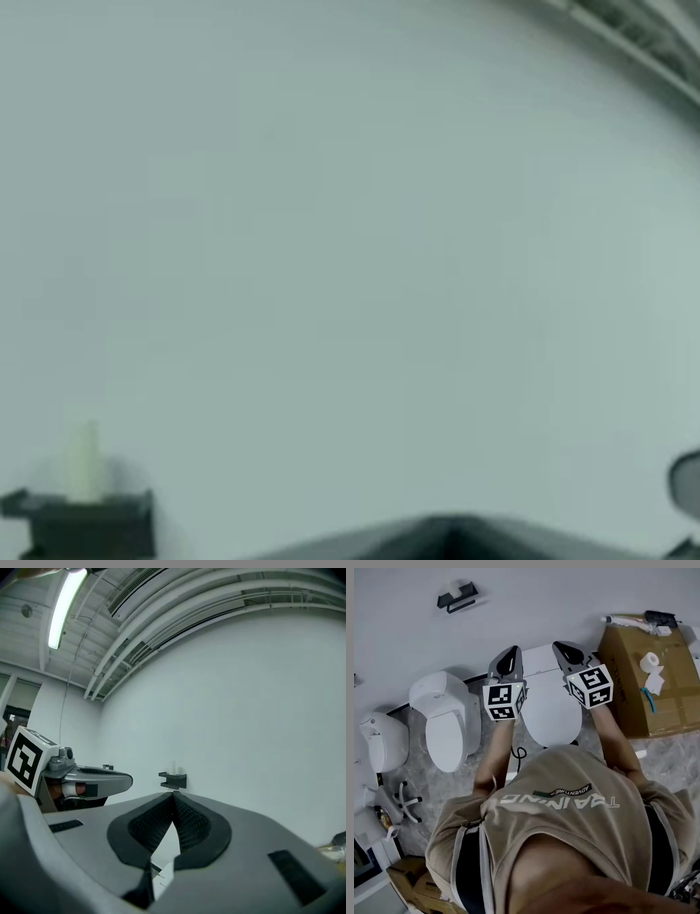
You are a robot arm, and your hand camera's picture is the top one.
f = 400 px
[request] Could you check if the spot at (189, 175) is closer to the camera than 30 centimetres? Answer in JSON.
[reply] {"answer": false}
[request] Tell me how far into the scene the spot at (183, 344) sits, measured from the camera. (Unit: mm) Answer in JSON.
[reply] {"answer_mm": 541}
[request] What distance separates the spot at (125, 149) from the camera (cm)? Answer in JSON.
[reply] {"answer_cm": 59.6}
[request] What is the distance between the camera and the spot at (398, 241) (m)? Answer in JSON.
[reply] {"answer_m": 0.703}
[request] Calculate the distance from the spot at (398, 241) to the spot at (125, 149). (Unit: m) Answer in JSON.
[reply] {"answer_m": 0.463}
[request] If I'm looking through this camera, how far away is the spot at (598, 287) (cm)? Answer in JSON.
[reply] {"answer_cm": 86.1}
